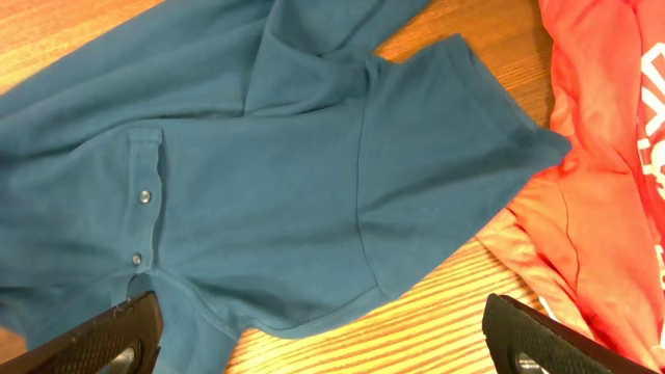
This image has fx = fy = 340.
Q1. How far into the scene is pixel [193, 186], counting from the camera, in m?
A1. 0.32

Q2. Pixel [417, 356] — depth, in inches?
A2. 12

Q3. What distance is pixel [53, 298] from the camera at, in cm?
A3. 32

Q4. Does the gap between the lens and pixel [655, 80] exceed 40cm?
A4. No.

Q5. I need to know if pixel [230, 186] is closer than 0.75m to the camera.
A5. Yes.

